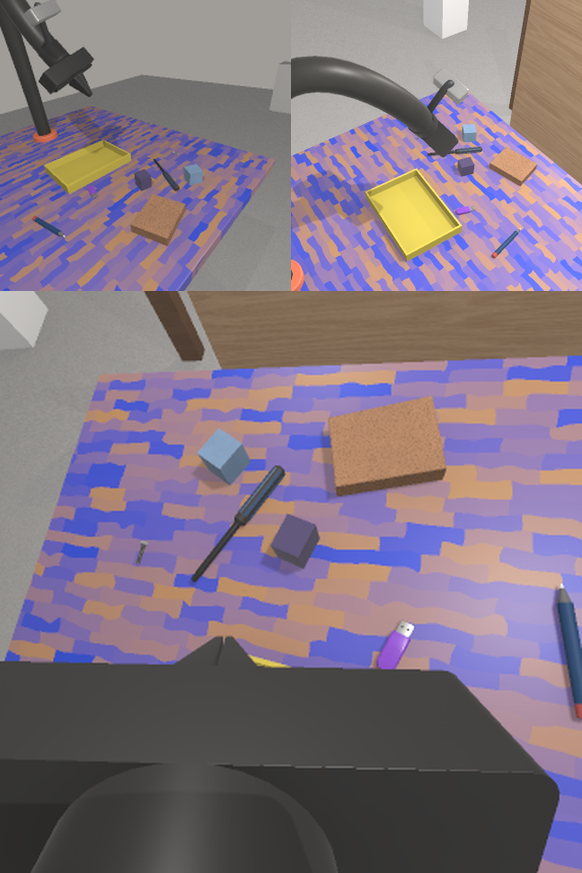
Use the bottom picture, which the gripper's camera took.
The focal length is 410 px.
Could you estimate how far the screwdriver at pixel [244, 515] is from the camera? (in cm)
42.2
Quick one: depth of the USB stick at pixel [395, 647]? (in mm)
369
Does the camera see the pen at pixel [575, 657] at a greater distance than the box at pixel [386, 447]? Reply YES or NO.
NO
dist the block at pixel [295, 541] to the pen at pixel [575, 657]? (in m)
0.237
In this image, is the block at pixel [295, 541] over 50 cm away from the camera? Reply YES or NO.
NO
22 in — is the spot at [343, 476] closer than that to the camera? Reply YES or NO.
YES
